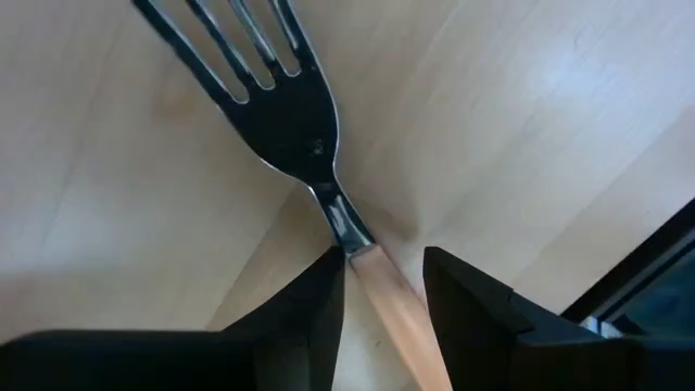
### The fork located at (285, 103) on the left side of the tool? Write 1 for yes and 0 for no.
1

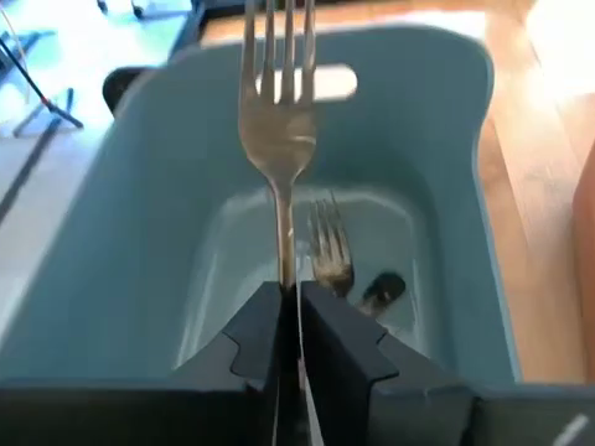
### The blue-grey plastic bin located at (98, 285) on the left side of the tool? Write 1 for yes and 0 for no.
1

